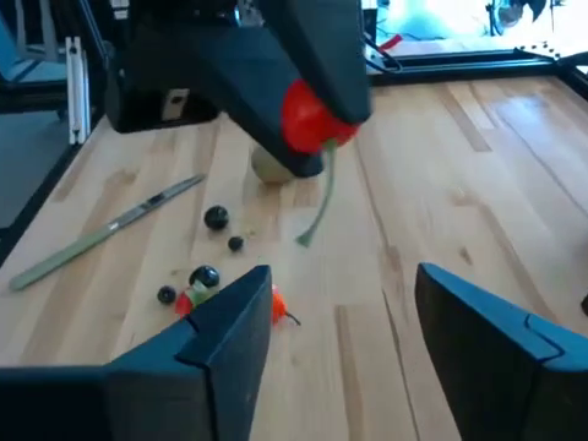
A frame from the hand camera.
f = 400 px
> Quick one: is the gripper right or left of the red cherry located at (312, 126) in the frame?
right
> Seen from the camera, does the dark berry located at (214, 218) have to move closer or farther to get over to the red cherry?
closer
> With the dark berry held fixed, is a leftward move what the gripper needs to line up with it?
yes
